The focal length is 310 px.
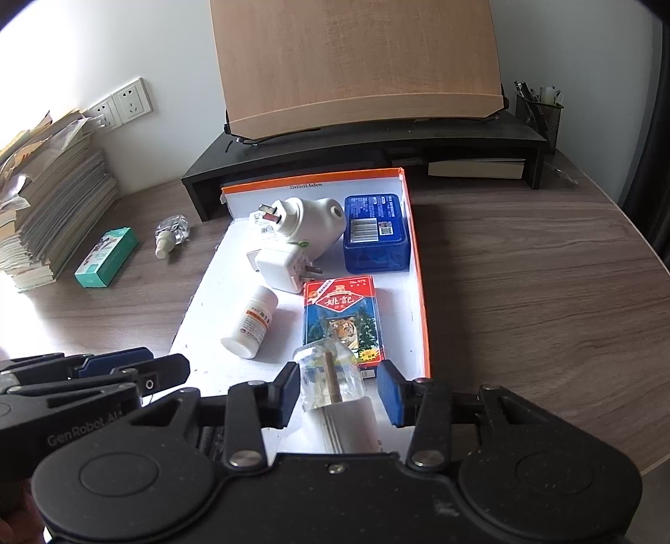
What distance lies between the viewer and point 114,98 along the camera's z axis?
1.416 ft

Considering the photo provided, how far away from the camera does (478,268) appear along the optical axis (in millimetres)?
281

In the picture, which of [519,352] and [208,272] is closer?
[519,352]

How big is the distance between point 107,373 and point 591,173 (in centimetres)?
89.9

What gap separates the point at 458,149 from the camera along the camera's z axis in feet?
1.187

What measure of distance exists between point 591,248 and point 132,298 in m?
0.565

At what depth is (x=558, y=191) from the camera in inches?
13.81

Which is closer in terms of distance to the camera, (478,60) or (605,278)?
(605,278)

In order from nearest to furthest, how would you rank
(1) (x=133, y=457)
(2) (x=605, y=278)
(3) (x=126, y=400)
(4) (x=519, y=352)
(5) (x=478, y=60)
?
(1) (x=133, y=457) → (3) (x=126, y=400) → (4) (x=519, y=352) → (2) (x=605, y=278) → (5) (x=478, y=60)

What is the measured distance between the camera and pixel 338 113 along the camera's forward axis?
36.2 cm

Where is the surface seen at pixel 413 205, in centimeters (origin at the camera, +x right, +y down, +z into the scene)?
(9.4, -10.9, 36.5)

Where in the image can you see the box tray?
(398,307)

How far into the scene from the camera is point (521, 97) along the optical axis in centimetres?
39.1

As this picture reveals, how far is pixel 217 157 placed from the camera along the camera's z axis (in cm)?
39.3

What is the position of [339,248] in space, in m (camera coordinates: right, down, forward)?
(0.004, -0.047, 0.321)

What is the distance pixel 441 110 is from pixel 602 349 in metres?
0.341

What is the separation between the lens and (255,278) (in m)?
0.318

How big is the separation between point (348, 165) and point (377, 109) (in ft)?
0.288
